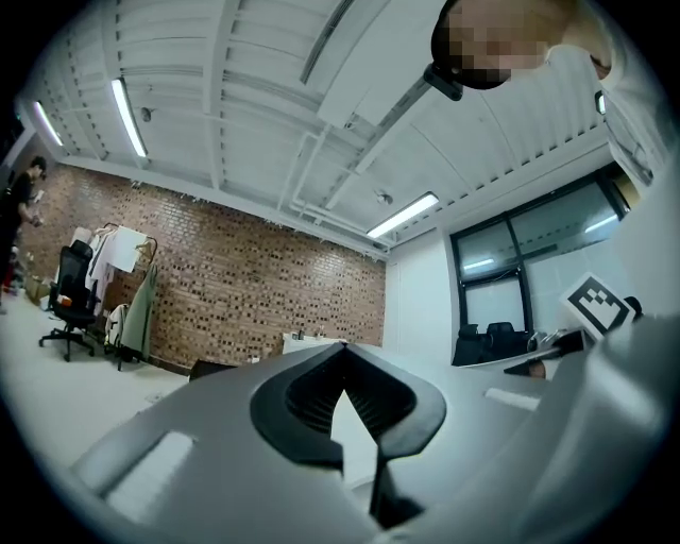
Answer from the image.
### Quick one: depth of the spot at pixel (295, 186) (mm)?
approx. 2165 millimetres

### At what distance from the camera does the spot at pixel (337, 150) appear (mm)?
approx. 1591 millimetres

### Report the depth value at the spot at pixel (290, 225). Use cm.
approx. 245.9 centimetres

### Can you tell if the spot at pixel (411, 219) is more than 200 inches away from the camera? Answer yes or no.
no

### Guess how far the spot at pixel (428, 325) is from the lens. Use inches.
approx. 83.2 inches

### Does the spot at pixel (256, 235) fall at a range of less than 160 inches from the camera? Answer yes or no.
yes

